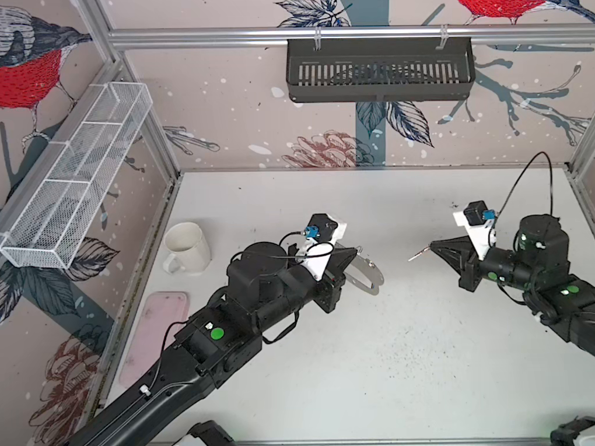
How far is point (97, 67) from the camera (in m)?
0.973
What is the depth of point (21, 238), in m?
0.682
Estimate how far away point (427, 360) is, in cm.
88.2
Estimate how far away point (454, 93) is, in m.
0.949
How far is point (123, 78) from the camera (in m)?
1.020
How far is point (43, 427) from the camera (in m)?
0.772
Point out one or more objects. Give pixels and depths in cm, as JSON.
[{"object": "white wire mesh basket", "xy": [83, 165], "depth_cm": 82.9}, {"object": "white ceramic mug", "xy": [188, 248], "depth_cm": 94.0}]
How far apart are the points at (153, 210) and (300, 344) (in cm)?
62.6
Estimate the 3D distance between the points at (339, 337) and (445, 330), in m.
0.230
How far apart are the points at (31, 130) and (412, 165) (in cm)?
92.2
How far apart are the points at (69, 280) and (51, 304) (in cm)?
6.5
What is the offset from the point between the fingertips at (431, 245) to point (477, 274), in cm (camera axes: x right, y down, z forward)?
6.3, 4.1, -7.2
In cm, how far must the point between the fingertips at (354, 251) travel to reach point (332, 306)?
10.6
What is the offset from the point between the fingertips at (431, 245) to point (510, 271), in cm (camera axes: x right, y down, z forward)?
10.9, 3.3, -9.6
